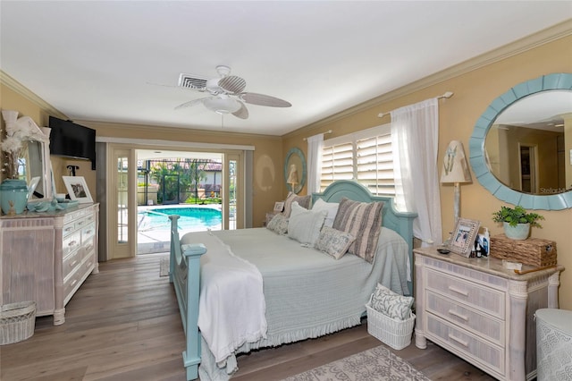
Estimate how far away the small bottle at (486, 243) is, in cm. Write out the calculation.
Opposite edges: (487, 227), (486, 256)
True size ≈ 21.7 cm
Apparent size = √((487 - 486)² + (256 - 227)²) = 29 px
Focal length ≈ 270 px
Depth = focal length × true size / apparent size = 270 × 21.7 / 29 = 202.0 cm
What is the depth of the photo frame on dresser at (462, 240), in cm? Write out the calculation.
Opposite edges: (470, 219), (458, 254)
True size ≈ 28.6 cm
Apparent size = √((470 - 458)² + (254 - 219)²) = 37 px
Depth = focal length × true size / apparent size = 270 × 28.6 / 37 = 208.7 cm
